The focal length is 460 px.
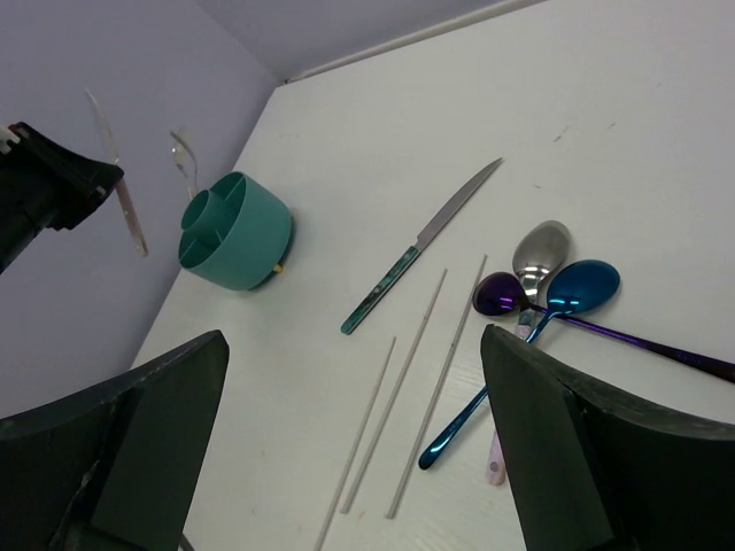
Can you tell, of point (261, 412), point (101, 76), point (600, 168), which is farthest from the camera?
point (101, 76)

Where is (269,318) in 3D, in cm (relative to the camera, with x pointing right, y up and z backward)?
(-12.7, -5.0, -57.4)

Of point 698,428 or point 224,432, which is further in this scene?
point 224,432

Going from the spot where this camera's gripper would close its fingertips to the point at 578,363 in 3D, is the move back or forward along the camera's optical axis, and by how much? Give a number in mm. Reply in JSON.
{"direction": "forward", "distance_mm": 159}

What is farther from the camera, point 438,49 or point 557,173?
point 438,49

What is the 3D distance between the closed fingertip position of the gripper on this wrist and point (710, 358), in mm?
231

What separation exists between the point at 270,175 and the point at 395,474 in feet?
1.78

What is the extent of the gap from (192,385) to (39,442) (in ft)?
0.18

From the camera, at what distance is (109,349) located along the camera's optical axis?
78.5cm

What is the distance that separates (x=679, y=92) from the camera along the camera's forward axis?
34.7 cm

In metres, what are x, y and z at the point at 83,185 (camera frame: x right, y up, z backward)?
(-0.276, 0.090, -0.433)

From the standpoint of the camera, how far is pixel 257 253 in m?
0.57

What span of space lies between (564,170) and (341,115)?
39.6 centimetres

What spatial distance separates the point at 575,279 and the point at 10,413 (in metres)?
0.83

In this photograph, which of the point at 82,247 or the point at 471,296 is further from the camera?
the point at 82,247

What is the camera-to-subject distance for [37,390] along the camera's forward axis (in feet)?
2.37

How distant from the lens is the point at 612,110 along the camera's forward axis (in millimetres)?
379

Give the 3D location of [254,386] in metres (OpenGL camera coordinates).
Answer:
(-0.136, -0.126, -0.533)

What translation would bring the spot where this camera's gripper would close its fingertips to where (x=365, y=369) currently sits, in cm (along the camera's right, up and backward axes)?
(0.1, -6.6, -28.2)

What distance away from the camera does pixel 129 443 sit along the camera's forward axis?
8.8cm

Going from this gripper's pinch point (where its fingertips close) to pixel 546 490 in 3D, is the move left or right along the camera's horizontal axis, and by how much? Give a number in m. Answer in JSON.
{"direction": "right", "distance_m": 0.043}

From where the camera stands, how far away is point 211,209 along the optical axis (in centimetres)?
61.0

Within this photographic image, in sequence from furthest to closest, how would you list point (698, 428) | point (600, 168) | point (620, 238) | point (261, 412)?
1. point (261, 412)
2. point (600, 168)
3. point (620, 238)
4. point (698, 428)

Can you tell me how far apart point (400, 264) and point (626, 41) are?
28.6 centimetres

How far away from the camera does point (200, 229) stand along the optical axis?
60.5 cm

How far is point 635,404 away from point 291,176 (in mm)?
665

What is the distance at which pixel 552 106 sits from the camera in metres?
0.42
